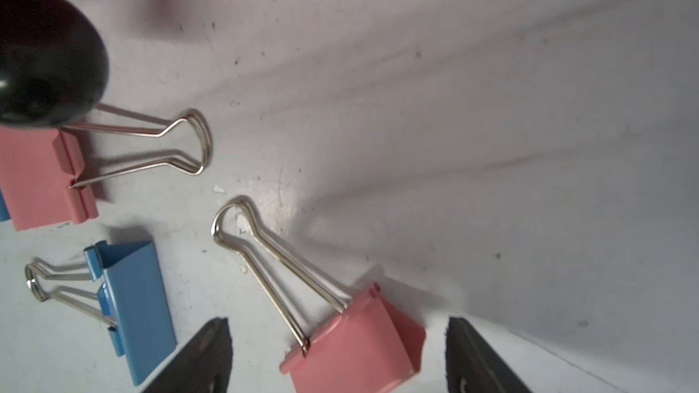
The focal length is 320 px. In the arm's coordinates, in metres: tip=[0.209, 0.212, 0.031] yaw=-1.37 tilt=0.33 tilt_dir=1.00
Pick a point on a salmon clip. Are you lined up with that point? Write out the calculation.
Salmon clip: pixel (352, 356)
Where the gripper would land: (347, 315)
Offset right in the image ≈ 0.002 m
Offset up in the image ≈ -0.011 m
Image right, in the arm's axes = (cos(yaw), sin(yaw)) = (cos(-1.37), sin(-1.37)) = (0.199, -0.980)
Image up, in the arm's axes = (-sin(yaw), cos(yaw)) = (0.980, 0.199)
Move = offset right × image right + offset up × image up = 0.002 × (0.199, -0.980) + (-0.011) × (0.980, 0.199) = (-0.010, -0.004) m
Goal = tip + move = (0.209, 0.212) + (-0.010, -0.004) = (0.199, 0.208) m
Length of the move = √((-0.010)² + (-0.004)²) = 0.011 m
Lined up (within 0.02 m)? 0.011 < 0.02, so yes
